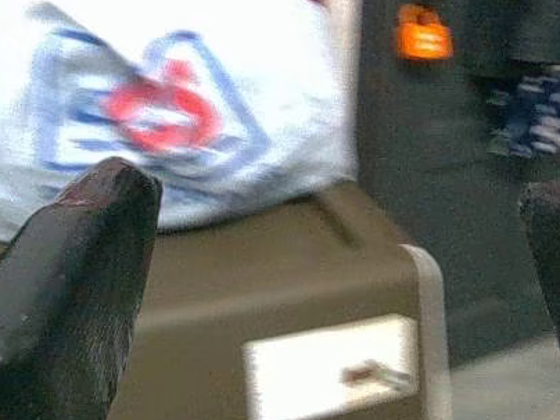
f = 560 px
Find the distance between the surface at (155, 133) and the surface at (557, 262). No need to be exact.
Around 13 inches.

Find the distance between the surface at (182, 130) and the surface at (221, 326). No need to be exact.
Around 6 inches.

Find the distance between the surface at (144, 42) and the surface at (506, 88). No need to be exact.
Around 28 inches.

